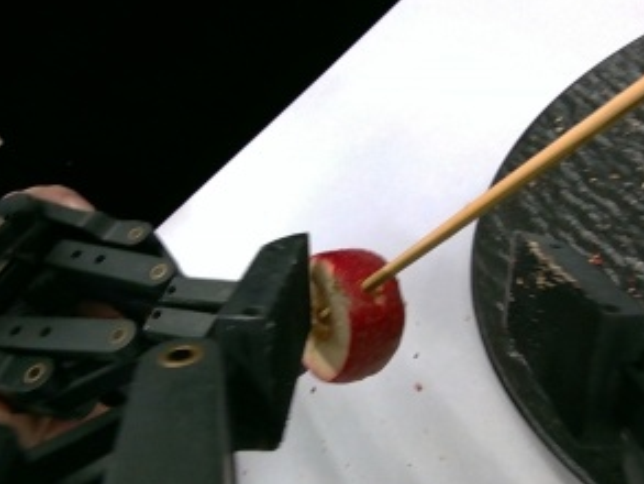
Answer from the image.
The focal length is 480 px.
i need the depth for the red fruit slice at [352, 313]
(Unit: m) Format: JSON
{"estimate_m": 0.117}
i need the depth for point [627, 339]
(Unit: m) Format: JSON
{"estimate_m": 0.065}
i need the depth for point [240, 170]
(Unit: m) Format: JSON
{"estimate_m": 0.440}
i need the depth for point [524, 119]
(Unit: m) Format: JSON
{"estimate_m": 0.242}
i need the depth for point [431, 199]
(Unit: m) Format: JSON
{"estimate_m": 0.252}
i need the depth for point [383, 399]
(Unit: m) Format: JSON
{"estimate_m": 0.197}
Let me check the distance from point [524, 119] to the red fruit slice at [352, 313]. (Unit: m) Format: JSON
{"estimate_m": 0.179}
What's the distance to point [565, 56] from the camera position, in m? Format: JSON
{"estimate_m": 0.252}
